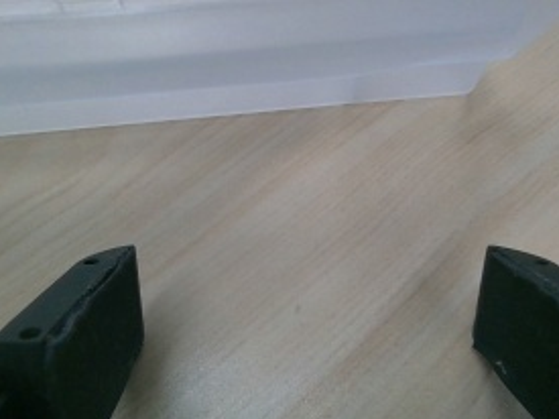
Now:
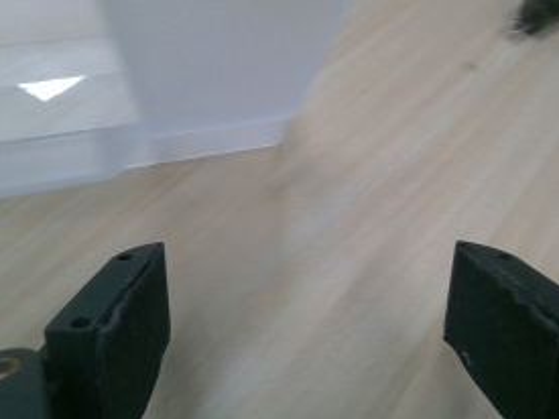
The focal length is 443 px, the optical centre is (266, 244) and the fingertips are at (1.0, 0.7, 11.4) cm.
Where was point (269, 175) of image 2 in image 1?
[461, 124]
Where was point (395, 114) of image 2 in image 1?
out of view
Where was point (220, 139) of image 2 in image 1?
[418, 81]
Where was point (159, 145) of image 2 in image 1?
[354, 85]
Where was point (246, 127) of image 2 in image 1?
[449, 69]
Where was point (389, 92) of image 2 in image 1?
out of view
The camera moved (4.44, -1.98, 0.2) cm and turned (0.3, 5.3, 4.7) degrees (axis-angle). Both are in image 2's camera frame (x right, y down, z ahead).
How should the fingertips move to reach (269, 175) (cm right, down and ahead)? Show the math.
Same point in image 1: (461, 124)
Lens distortion: small
With the camera's turn undone = (461, 124) rotated by (-0.3, -5.3, -4.7) degrees = (404, 117)
Parallax in x = 404 - 269 = 135 px
Pixels from centre = 404 - 266 = 138 px
Depth = (focal length * move right - pixels from centre * move ahead) / parallax = (443 * 4.44 - 138 * 0.2) / 135 = (1966.92 - 27.6) / 135 = 1939.32 / 135 = 14.4 cm
Right of the camera = (x - centre x) * depth / focal length = (269 - 266) * 14.4 / 443 = 0.1 cm
Down from the camera = (y - centre y) * depth / focal length = (175 - 244) * 14.4 / 443 = -2.2 cm
From the fingertips = (right, down, depth) - fingertips = (0.1, -2.2, 14.4) - (1.0, 0.7, 11.4) = (-0.9, -2.9, 3.0) cm
If I closed now, would that point be between the fingertips? no
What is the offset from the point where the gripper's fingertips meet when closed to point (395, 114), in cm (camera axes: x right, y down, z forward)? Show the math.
Same point in image 1: out of view, so can't triangulate
Depth ≈ 15.7 cm
Right of the camera = (x - centre x) * depth / focal length = (395 - 266) * 15.7 / 443 = 4.6 cm
Down from the camera = (y - centre y) * depth / focal length = (114 - 244) * 15.7 / 443 = -4.6 cm
From the fingertips = (right, down, depth) - fingertips = (4.6, -4.6, 15.7) - (1.0, 0.7, 11.4) = (3.6, -5.3, 4.3) cm
If I closed now, would that point be between the fingertips? no
